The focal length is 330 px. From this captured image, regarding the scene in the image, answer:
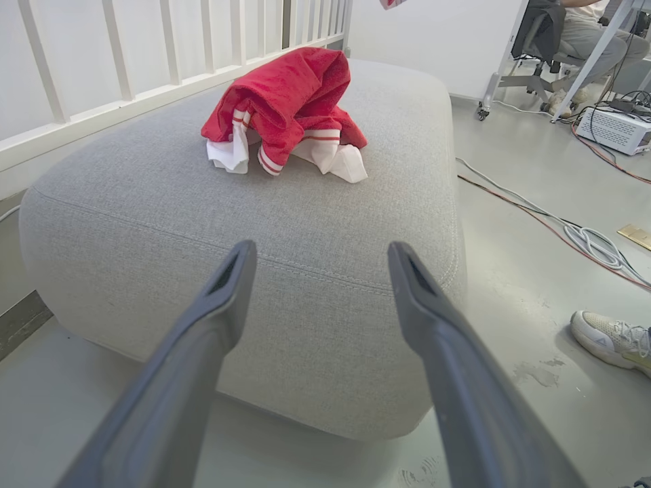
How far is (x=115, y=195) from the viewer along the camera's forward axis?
1.119 feet

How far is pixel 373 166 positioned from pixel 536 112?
2.424m

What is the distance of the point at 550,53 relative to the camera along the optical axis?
2.155 metres

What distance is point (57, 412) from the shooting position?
1.492ft

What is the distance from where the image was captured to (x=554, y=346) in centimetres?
69.4

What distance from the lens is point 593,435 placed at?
55.4 centimetres

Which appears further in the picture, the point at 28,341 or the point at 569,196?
the point at 569,196

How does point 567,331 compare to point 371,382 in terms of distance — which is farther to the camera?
point 567,331

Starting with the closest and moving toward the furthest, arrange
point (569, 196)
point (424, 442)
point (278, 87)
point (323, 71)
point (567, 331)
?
point (278, 87) → point (323, 71) → point (424, 442) → point (567, 331) → point (569, 196)

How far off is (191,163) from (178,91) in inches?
29.55

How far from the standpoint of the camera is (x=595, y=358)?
0.682 meters

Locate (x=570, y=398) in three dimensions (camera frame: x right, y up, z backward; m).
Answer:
(0.439, -0.276, -0.603)

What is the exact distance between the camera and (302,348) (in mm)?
317

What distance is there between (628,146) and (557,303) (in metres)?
1.653

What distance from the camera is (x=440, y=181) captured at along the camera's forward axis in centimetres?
44.0

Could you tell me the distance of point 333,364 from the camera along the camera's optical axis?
1.047ft

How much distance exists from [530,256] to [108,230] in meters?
1.001

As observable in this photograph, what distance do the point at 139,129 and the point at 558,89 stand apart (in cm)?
270.1

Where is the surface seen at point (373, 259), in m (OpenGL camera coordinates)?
(0.045, -0.014, -0.311)

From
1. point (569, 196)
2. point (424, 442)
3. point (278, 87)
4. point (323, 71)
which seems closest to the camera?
point (278, 87)

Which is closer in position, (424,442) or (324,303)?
(324,303)

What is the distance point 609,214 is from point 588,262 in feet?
1.357

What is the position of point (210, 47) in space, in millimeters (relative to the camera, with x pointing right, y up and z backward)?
(-405, 698, -1130)
